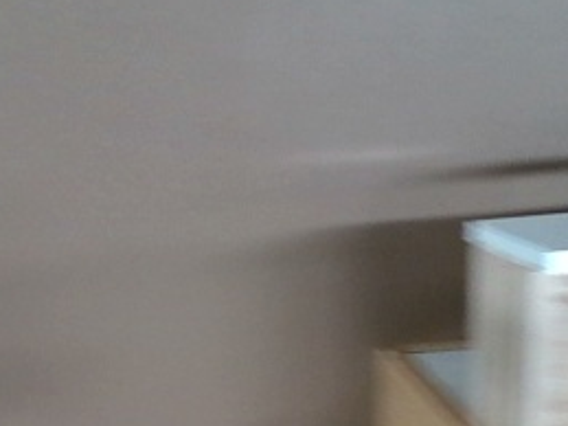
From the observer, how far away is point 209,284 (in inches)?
20.23

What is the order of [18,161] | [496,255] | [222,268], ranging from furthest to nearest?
[222,268] > [18,161] > [496,255]

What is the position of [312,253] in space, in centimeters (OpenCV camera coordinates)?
(1.6, 2.6, 52.5)

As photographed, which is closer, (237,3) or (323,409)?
(237,3)

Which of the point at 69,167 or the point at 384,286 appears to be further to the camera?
the point at 384,286

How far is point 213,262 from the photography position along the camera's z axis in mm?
512

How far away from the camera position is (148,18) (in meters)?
0.477

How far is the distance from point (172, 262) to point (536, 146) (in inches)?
9.17

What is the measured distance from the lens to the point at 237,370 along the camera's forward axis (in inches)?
20.77

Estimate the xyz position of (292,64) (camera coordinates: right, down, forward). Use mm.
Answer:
(4, -83, 500)

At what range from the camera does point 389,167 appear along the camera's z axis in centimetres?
52.5

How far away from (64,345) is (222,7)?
0.217m

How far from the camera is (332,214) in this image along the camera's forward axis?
0.522 m

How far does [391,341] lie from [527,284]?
194mm

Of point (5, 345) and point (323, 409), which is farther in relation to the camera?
point (323, 409)

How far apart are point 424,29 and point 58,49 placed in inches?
8.24

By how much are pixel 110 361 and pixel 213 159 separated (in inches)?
5.42

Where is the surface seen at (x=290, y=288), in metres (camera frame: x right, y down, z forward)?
(0.003, 0.047, 0.526)

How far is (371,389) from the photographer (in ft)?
1.798

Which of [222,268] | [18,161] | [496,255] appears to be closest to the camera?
[496,255]

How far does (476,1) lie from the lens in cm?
51.6

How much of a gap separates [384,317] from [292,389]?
7.4 cm

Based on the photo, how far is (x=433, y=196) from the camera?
0.536 meters
